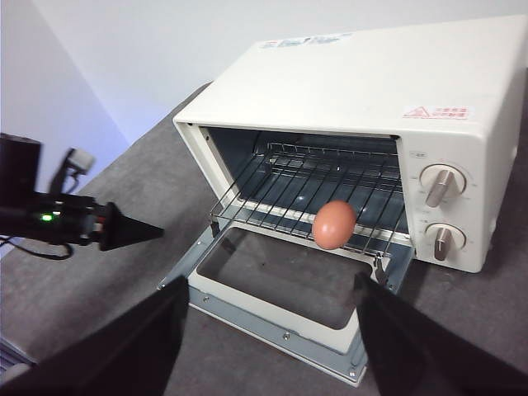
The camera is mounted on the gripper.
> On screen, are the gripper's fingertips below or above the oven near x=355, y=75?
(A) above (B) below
B
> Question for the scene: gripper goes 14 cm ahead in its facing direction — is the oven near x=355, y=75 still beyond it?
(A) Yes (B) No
A
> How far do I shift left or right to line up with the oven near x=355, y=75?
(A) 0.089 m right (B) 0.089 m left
A
